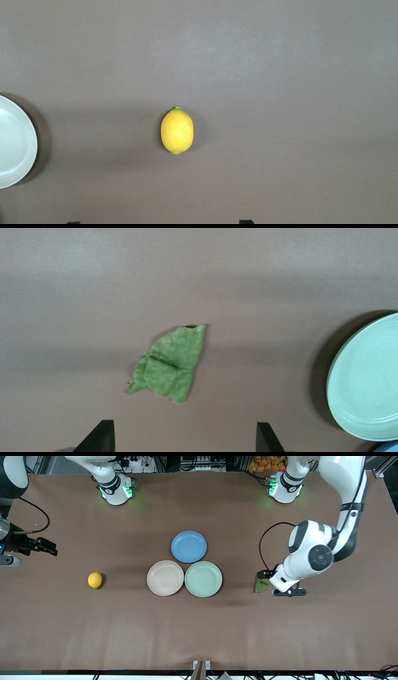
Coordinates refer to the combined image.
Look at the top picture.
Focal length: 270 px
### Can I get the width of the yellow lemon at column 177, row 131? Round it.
Probably around 8 cm.

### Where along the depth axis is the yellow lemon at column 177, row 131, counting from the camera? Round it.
It's about 49 cm away.

